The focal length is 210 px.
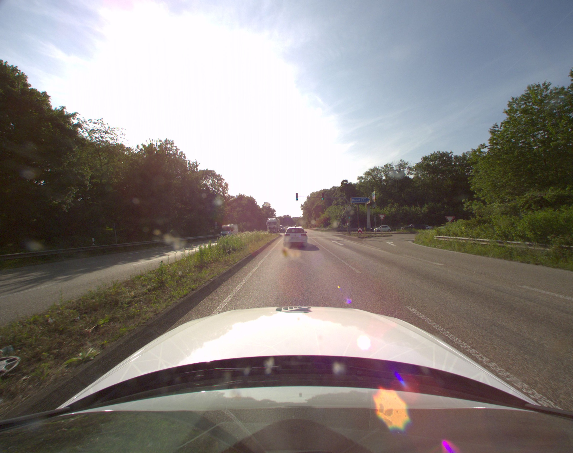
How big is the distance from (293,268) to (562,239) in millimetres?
10268

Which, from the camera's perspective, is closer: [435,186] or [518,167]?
[518,167]

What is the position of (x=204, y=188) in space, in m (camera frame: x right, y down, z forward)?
(-15.54, -6.59, 38.68)

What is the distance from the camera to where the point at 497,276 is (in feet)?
21.3

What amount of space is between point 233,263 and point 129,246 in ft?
60.4

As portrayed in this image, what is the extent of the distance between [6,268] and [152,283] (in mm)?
13321

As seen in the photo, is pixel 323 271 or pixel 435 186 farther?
pixel 435 186

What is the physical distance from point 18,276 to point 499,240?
21.7 meters

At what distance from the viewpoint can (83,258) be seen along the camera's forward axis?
15188 millimetres

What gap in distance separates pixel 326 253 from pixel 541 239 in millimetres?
9098

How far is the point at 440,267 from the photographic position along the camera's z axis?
25.7 ft

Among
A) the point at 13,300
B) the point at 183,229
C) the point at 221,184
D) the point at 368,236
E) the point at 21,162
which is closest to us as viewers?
the point at 13,300

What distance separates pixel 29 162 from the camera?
13866 mm

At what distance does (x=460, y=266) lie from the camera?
26.3 ft

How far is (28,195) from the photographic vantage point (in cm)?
1450

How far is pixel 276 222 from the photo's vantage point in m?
56.2

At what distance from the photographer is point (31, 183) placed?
14.4 metres

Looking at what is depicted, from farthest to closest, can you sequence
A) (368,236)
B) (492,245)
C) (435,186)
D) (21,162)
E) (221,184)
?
1. (435,186)
2. (221,184)
3. (368,236)
4. (21,162)
5. (492,245)

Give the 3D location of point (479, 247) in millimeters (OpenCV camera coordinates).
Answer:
(10111, 1167, 11496)

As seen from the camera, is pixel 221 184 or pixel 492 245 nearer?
pixel 492 245

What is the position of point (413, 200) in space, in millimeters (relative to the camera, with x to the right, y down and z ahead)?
(39074, -7879, 68156)

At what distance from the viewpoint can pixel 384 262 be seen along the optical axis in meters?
8.93

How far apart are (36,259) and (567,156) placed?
3206cm
